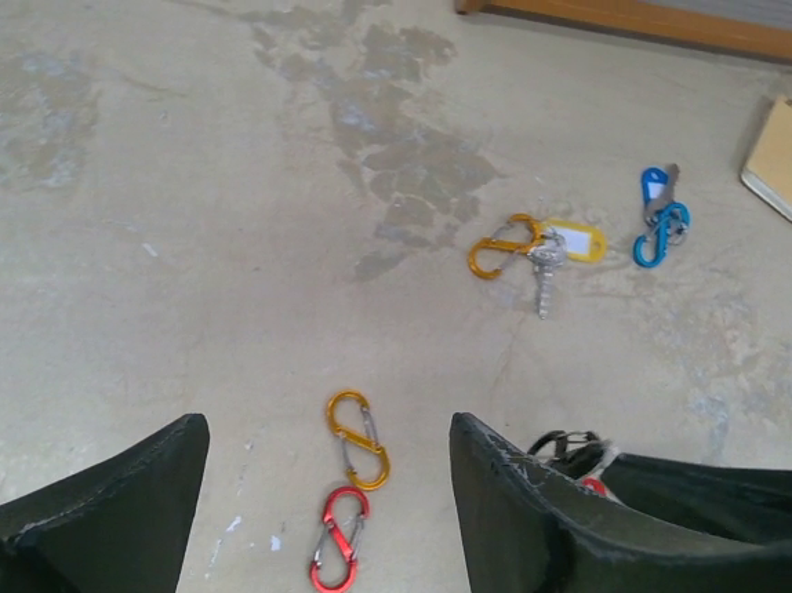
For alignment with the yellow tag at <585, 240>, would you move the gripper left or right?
Easy: right.
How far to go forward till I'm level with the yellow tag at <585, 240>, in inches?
Estimated 7.3 inches.
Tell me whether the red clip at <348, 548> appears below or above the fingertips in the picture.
The red clip at <348, 548> appears below the fingertips in the picture.
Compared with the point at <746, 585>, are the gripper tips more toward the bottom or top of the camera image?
The gripper tips are closer to the top edge than the point at <746, 585>.
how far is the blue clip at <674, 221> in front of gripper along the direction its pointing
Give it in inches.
Close to 8.2 inches.
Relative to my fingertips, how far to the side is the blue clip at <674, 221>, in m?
Probably 0.218 meters to the right.
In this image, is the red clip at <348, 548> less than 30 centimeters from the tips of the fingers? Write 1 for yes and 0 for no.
1
